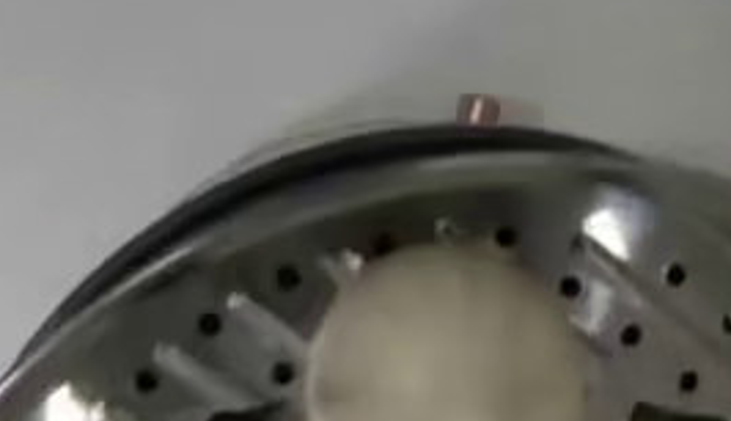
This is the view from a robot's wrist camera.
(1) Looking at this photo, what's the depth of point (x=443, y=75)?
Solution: The camera is 39 centimeters from point (x=443, y=75).
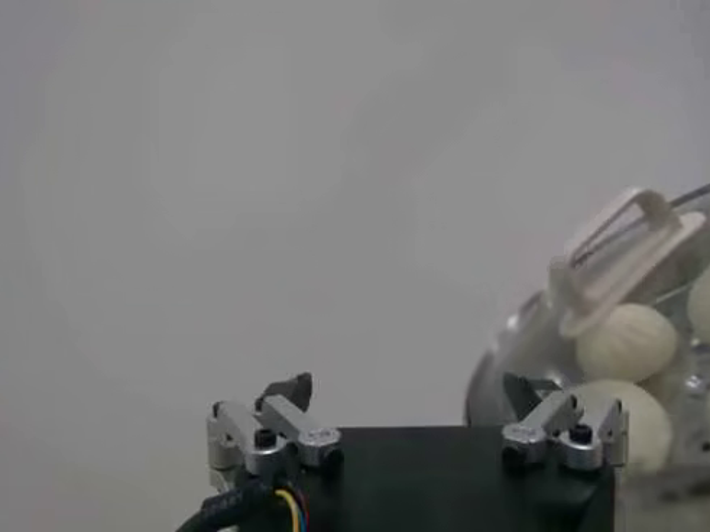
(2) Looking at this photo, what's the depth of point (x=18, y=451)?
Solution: The camera is 55 centimeters from point (x=18, y=451).
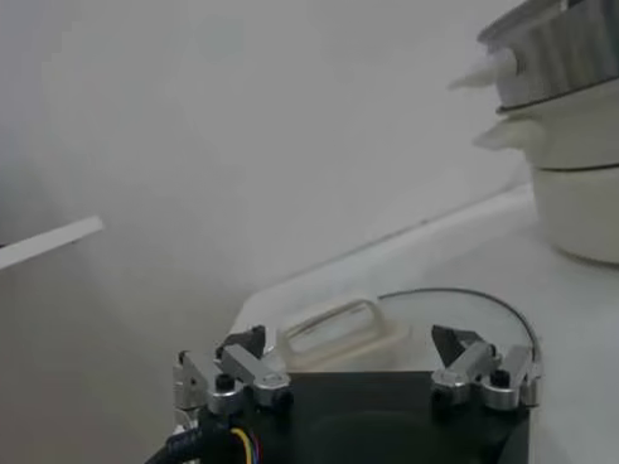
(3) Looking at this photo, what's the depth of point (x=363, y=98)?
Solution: The camera is 66 centimeters from point (x=363, y=98).
